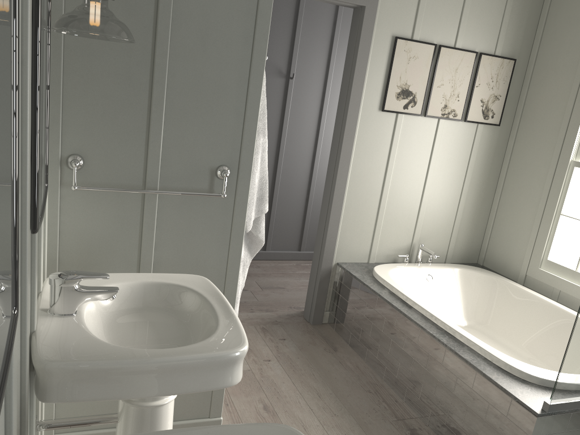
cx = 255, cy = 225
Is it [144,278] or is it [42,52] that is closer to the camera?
[42,52]

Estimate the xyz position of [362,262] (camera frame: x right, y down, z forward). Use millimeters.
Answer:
(767, 265, 3563)

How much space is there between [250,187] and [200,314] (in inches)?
25.2

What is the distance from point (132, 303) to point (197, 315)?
0.73 feet

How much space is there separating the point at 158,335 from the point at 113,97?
2.78 feet

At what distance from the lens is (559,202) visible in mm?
3291

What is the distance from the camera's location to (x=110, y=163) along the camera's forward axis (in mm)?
1815

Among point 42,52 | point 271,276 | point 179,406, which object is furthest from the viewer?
point 271,276

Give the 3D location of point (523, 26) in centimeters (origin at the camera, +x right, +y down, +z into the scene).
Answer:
(184, -136, 343)

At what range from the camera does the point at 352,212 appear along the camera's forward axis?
3.41 meters

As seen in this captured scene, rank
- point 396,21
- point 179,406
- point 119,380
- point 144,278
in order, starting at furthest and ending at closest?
1. point 396,21
2. point 179,406
3. point 144,278
4. point 119,380

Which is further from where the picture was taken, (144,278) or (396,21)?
(396,21)

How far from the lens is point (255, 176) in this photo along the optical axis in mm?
2066

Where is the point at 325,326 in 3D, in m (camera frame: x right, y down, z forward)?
(0.50, 0.72, 3.55)

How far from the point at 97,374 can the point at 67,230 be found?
2.66 ft

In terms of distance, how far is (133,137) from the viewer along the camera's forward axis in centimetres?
182

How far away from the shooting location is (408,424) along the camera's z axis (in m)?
2.57

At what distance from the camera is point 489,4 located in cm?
329

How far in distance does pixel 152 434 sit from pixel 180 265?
3.62ft

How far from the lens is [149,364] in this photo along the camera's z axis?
119 cm

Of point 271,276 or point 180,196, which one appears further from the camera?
point 271,276

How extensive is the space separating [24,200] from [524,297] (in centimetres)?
328

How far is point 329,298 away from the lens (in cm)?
356
